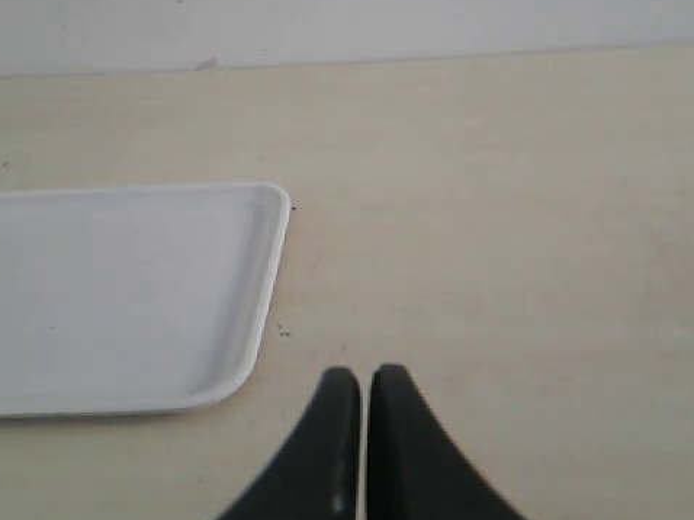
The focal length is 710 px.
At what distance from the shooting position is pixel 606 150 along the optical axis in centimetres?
51.0

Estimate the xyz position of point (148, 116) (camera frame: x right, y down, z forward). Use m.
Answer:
(-0.173, -0.125, 0.628)

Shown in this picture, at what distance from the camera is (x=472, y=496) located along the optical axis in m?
0.079

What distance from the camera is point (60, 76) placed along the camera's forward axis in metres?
0.721

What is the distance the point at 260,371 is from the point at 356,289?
3.02 inches

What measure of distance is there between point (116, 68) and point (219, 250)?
0.344 m

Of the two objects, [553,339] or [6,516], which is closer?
[6,516]

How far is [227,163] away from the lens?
54.9cm

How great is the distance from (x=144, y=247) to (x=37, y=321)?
3.12 inches

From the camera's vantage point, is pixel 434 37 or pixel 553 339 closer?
pixel 553 339

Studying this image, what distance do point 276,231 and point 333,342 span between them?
0.352 feet

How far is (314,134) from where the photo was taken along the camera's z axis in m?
0.574

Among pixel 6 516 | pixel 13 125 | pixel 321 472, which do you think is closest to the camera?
pixel 321 472

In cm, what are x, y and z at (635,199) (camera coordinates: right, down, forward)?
(18.7, -3.9, 45.9)

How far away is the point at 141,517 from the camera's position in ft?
1.028

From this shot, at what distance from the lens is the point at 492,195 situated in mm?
479

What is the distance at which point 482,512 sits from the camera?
2.98 inches

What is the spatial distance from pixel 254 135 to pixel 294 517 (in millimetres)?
527

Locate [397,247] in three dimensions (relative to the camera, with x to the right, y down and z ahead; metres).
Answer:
(0.031, -0.008, 0.444)

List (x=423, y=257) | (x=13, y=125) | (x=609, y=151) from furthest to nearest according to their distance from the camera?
1. (x=13, y=125)
2. (x=609, y=151)
3. (x=423, y=257)

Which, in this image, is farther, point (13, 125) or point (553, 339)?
point (13, 125)

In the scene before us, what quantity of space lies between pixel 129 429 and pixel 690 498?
25.0 centimetres

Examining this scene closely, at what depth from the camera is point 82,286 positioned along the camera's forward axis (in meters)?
0.442
